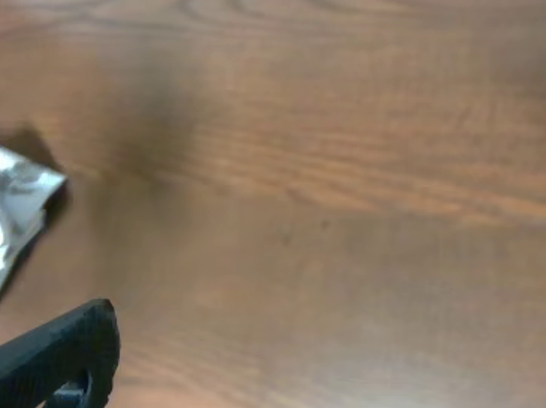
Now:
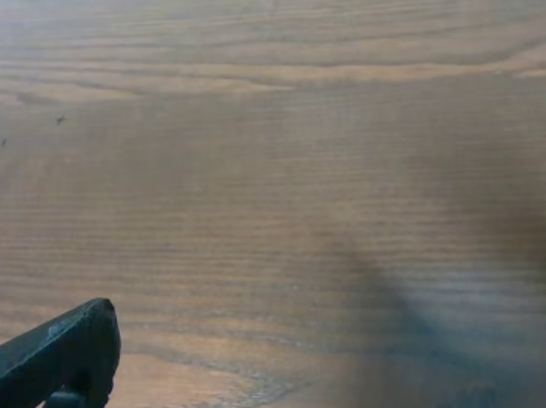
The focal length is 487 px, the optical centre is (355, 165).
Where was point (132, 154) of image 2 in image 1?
[386, 272]
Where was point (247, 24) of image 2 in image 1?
[466, 135]
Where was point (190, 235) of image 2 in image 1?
[442, 361]
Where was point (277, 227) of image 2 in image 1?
[508, 370]
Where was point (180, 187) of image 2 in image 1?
[428, 313]
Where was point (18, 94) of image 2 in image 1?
[286, 190]
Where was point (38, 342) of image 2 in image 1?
on the gripper
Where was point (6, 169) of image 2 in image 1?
[295, 267]
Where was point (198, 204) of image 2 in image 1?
[444, 333]
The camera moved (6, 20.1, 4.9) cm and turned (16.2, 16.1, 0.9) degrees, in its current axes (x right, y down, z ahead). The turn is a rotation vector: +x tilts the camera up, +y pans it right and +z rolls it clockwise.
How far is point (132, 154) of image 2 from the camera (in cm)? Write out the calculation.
In image 1: (386, 272)
Lens distortion: small
Without the rotation = (386, 272) rotated by (-16.2, -16.1, -0.9) degrees = (245, 436)
Disparity in y = 436 - 154 = 282 px
Pixels from centre = 436 - 165 = 271 px
Depth = (focal length × move down - pixels from centre × move ahead) / disparity = (487 × 20.1 - 271 × 4.9) / 282 = (9788.7 - 1327.9) / 282 = 8460.8 / 282 = 30.0 cm
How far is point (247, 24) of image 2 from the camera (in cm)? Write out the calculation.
In image 1: (466, 135)
Lens distortion: small
Without the rotation = (466, 135) rotated by (-16.2, -16.1, -0.9) degrees = (328, 274)
Disparity in y = 274 - 24 = 250 px
Pixels from centre = 274 - 165 = 109 px
Depth = (focal length × move down - pixels from centre × move ahead) / disparity = (487 × 20.1 - 109 × 4.9) / 250 = (9788.7 - 534.1) / 250 = 9254.6 / 250 = 37.0 cm
